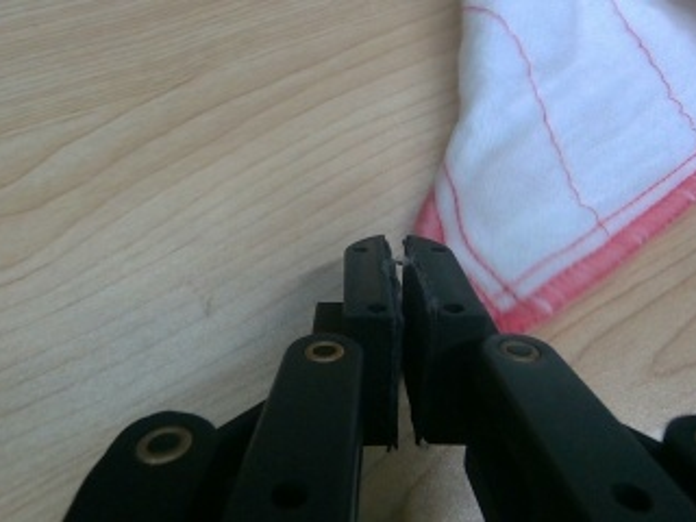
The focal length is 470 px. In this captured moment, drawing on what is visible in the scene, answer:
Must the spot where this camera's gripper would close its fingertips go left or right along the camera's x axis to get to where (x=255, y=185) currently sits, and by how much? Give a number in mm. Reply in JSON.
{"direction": "left", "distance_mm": 35}

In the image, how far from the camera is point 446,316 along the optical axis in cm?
7.6

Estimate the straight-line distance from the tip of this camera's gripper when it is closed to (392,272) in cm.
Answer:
2.1

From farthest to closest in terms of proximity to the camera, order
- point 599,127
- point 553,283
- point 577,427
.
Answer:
point 599,127 → point 553,283 → point 577,427

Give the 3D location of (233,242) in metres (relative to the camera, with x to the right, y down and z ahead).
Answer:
(-0.029, -0.005, 0.120)

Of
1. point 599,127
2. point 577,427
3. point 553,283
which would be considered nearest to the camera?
point 577,427

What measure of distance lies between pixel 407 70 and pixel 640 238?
83mm

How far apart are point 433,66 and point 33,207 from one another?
122mm

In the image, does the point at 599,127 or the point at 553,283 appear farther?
the point at 599,127

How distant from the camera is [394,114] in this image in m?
0.14

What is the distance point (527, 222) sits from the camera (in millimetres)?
125

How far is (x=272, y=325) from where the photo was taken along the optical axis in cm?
11.1

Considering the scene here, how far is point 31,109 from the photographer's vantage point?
0.448 ft

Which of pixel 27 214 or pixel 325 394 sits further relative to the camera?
pixel 27 214

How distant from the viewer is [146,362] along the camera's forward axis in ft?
0.35

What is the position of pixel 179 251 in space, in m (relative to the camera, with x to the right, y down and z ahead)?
(-0.042, -0.002, 0.119)

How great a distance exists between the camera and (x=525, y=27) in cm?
15.4

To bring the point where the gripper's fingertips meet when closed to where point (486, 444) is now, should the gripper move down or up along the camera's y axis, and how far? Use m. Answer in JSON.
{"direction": "down", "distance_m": 0.021}

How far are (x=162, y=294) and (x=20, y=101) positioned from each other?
0.260ft

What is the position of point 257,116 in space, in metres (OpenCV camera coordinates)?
(-0.026, -0.042, 0.138)

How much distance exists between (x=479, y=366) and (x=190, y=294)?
0.07 m

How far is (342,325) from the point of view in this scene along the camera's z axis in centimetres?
7.8

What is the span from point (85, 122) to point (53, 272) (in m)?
0.05

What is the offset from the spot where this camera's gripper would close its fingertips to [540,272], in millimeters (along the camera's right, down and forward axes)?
(39, -5, 6)

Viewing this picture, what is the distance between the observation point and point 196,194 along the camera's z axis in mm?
126
